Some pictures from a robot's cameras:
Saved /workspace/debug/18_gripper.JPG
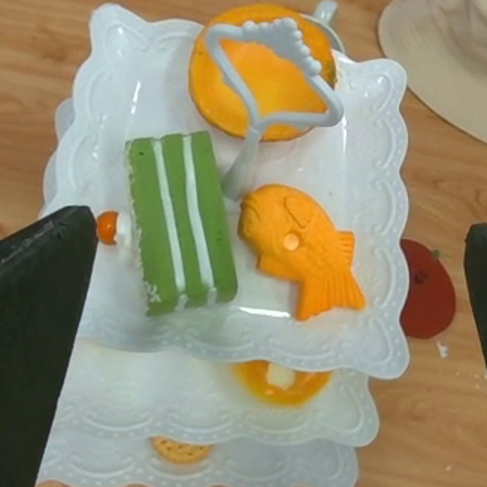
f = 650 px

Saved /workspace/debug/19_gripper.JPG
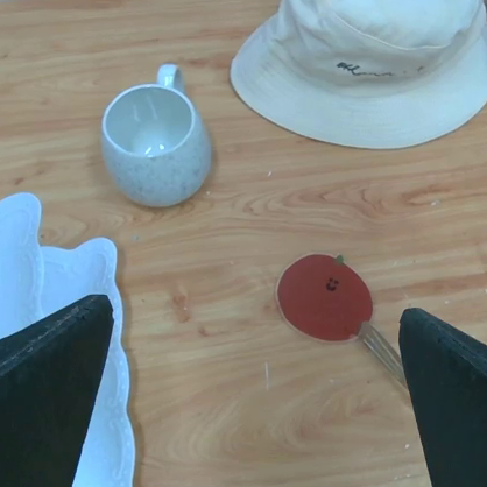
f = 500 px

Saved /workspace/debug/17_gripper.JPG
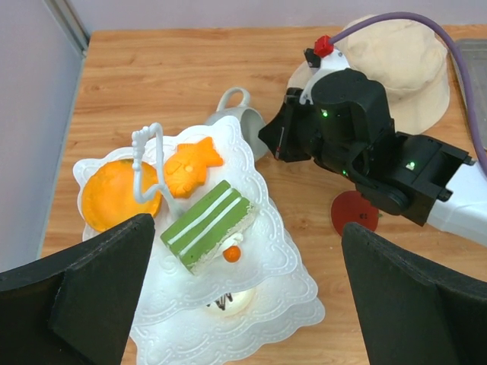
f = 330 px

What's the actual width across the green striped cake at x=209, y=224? ~3.4 centimetres
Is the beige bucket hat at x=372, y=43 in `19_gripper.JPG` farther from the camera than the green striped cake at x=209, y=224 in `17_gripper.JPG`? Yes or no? Yes
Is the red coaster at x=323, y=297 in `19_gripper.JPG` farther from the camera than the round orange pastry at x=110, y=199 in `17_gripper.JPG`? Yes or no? Yes
